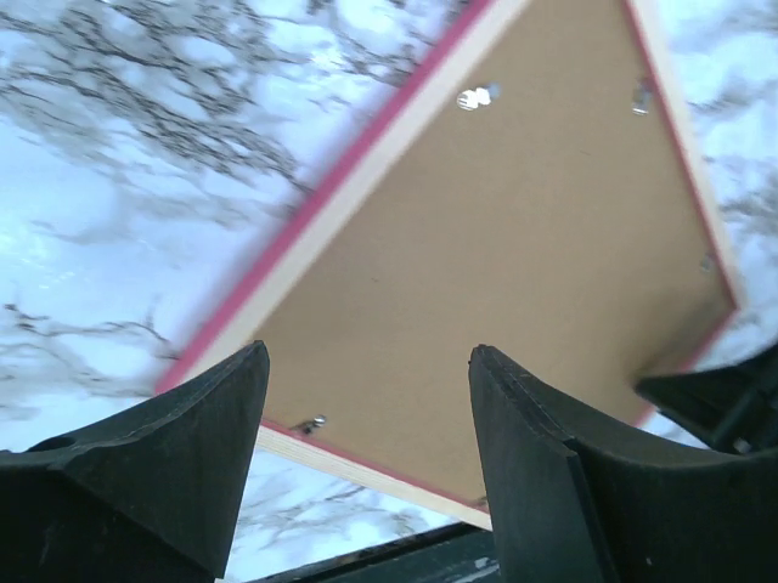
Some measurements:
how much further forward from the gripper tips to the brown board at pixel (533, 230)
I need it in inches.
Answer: 6.2 in
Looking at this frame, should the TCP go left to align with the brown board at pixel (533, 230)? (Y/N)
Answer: N
